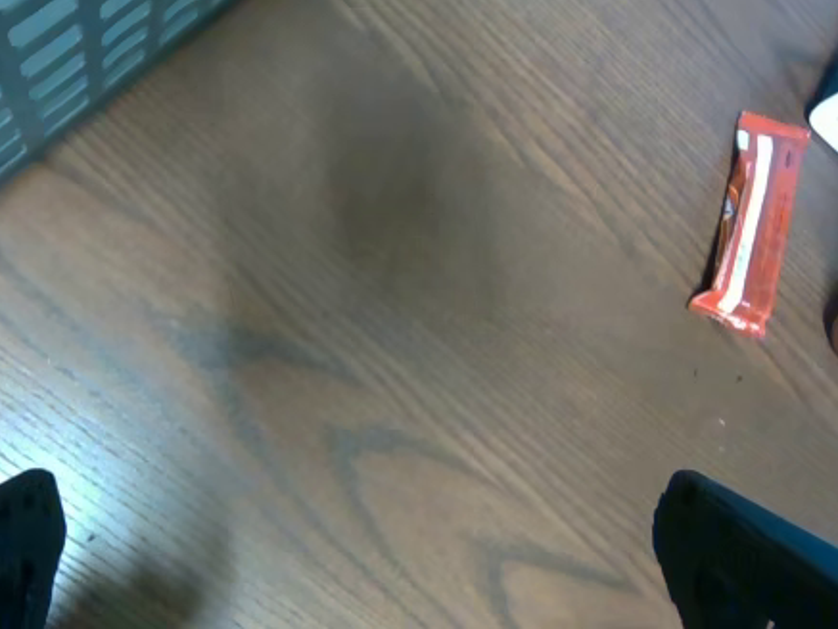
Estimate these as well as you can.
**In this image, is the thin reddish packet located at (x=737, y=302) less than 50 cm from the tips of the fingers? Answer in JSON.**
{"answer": true}

